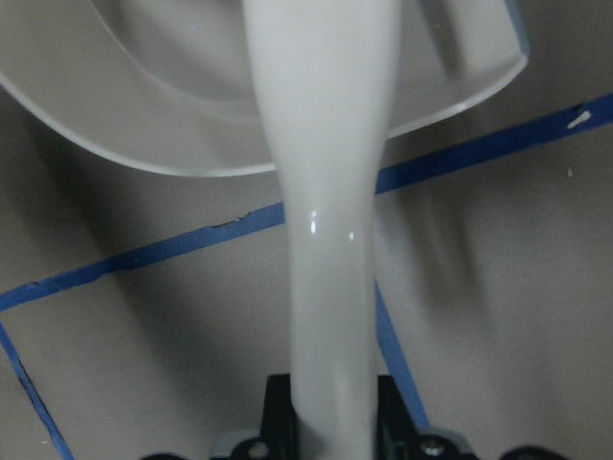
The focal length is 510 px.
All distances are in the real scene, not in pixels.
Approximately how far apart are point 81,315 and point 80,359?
0.103 feet

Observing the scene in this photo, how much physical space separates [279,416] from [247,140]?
0.10 m

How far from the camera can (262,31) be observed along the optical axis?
0.415ft

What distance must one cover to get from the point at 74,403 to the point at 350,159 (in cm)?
27.1

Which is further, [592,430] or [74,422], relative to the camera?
[74,422]

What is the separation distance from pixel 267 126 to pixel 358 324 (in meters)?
0.06

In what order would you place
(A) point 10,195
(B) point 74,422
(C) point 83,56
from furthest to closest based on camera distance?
1. (B) point 74,422
2. (A) point 10,195
3. (C) point 83,56

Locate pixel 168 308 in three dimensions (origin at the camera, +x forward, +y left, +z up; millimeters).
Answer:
(265, 73, -41)

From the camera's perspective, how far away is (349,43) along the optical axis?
0.410 feet

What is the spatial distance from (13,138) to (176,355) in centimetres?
14.1

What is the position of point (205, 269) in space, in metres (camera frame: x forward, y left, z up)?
(0.251, 0.050, -0.020)

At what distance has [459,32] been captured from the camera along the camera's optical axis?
18.3 cm

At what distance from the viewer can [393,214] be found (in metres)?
0.21

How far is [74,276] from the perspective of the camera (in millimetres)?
276

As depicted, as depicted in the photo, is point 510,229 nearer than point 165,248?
Yes

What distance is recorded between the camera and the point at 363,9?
0.405 ft

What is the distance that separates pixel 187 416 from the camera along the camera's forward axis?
0.29 m

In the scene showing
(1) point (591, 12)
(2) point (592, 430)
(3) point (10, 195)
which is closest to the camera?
(1) point (591, 12)

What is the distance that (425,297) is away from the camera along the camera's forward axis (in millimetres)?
224

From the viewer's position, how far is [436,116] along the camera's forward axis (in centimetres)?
18.8

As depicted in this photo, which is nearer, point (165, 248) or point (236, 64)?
point (236, 64)

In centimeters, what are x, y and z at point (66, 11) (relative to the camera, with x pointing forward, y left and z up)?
(20.3, 9.8, 8.9)

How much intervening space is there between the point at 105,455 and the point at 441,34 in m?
0.31
